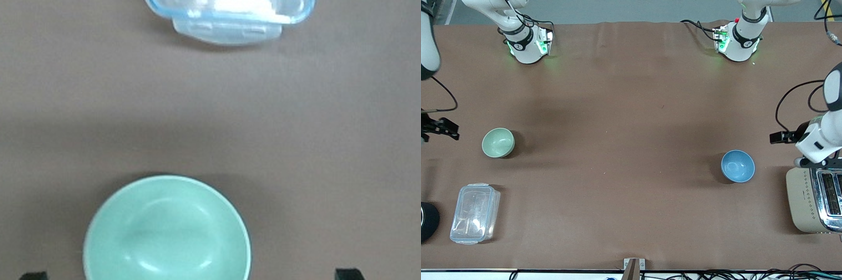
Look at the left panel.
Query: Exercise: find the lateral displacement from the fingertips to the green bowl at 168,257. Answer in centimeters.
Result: 3.8 cm to the left
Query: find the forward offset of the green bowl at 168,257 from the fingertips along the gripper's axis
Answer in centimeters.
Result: ~26.3 cm
